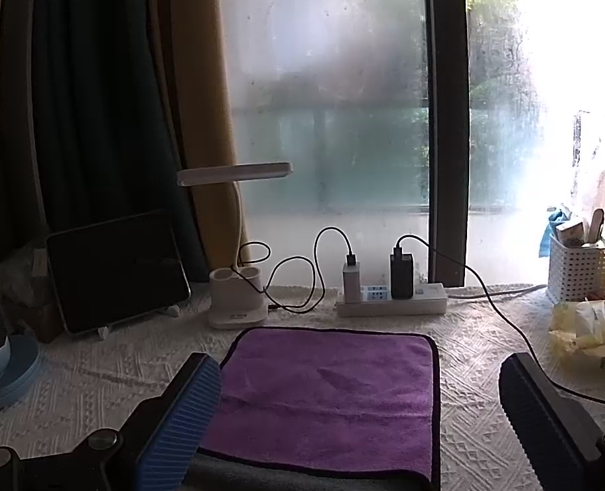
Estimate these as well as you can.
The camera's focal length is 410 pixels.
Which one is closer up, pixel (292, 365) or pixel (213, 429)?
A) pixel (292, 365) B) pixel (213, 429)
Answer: B
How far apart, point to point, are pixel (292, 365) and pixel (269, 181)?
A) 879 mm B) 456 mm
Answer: B
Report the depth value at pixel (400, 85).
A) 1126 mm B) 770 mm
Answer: B
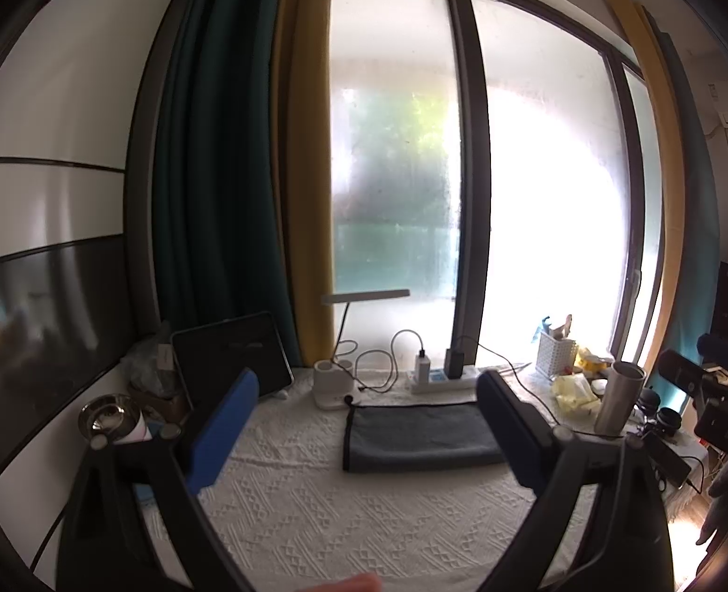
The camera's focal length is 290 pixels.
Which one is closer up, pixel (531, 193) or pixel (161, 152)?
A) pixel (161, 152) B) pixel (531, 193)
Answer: A
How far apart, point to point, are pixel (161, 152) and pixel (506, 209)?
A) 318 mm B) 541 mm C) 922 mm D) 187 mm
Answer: C
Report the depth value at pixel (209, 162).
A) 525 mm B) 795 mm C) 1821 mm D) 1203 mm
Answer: A
